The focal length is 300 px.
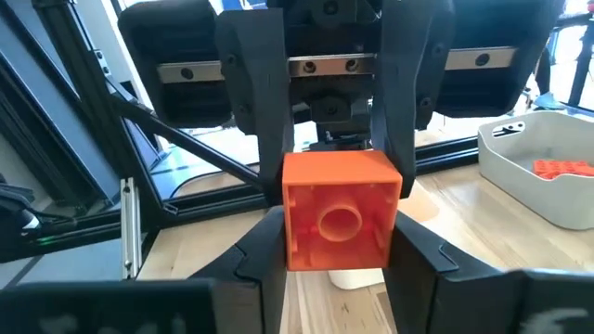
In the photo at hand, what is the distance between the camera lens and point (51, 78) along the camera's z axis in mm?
2174

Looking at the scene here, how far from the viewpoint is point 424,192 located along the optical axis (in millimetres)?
349

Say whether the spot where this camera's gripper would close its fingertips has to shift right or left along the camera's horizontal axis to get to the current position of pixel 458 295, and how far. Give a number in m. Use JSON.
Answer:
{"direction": "right", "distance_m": 0.018}

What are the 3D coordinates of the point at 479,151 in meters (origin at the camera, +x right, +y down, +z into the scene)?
(0.293, -0.027, 0.496)

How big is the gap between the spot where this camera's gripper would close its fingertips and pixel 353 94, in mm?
58

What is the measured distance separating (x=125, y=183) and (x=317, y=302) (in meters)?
0.348

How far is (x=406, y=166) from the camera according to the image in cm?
9.4

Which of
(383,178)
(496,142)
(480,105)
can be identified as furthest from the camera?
(496,142)

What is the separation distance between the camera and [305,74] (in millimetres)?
128

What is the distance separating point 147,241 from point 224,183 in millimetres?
183

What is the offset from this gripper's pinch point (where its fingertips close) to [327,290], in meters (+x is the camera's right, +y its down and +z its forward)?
(0.018, 0.125, 0.241)

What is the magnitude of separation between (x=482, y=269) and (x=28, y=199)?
0.693 meters

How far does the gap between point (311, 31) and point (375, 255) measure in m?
0.091

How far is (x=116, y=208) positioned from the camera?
594mm

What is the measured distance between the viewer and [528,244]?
0.360 m

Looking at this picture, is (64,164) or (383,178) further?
(64,164)

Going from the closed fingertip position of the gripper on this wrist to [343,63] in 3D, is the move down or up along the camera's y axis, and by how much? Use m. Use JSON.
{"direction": "up", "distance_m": 0.062}

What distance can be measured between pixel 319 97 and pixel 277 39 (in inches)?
1.50

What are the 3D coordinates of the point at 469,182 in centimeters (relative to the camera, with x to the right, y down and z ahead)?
(27.6, 2.4, 49.5)

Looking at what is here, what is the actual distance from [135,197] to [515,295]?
518 mm

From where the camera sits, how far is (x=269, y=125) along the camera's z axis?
4.25 inches

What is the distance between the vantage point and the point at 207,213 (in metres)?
0.519

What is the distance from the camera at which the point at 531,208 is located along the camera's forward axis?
16.22 inches

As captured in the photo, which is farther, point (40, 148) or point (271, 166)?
point (40, 148)

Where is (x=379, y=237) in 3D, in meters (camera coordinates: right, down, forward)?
(0.023, 0.021, 0.090)

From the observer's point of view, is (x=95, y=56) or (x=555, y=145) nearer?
(x=95, y=56)

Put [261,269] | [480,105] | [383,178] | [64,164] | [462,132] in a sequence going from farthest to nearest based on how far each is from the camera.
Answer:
[64,164]
[462,132]
[480,105]
[383,178]
[261,269]
